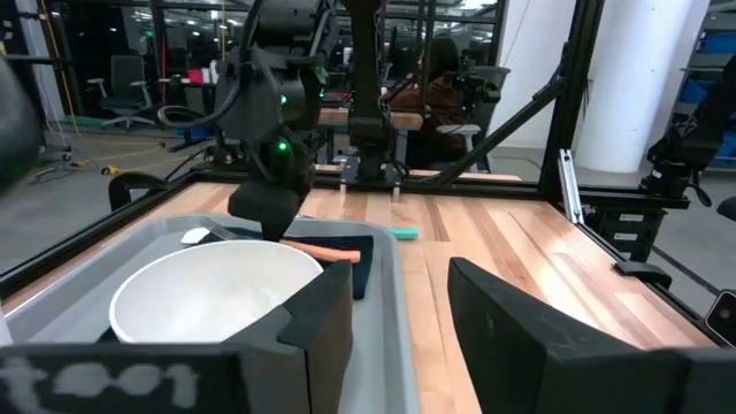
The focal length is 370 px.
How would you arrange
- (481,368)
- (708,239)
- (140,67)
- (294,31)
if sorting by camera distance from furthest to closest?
(140,67) > (708,239) > (294,31) > (481,368)

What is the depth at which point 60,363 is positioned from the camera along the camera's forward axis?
0.116 feet

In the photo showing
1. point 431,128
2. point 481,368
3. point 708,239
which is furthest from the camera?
point 708,239

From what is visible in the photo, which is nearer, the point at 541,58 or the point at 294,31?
the point at 294,31

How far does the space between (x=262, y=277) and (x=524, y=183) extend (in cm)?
64.4

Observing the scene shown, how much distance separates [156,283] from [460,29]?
3934mm

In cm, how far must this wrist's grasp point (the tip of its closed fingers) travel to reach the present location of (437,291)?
34.3

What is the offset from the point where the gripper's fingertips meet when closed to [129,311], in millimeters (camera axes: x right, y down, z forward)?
(-182, 52, 154)

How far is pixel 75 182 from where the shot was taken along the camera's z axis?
3031 millimetres

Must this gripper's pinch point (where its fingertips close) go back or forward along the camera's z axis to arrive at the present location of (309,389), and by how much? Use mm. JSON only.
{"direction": "back", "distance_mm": 52}

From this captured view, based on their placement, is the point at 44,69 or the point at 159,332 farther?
the point at 44,69

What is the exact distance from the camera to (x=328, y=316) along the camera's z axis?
0.230 ft

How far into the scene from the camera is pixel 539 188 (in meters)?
0.77

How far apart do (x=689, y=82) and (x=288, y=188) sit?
4.98 meters

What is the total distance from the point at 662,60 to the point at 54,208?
5161 mm

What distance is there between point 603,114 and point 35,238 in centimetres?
467.4

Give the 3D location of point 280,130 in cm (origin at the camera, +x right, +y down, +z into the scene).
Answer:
(-7.8, -7.0, 32.3)

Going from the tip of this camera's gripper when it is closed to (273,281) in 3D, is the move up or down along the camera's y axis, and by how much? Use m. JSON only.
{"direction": "down", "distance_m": 0.045}

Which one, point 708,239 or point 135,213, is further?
point 708,239

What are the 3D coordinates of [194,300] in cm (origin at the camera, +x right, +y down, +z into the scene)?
(-14.9, 7.6, 31.5)

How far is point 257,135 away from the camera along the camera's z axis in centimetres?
32.2

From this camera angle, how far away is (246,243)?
13.46 inches

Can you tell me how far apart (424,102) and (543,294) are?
5.445 feet

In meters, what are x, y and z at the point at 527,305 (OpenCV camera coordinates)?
(0.031, 0.019, 0.074)

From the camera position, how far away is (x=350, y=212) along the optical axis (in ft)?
2.14

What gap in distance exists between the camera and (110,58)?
4.02m

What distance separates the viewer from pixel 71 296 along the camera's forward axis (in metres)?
0.37
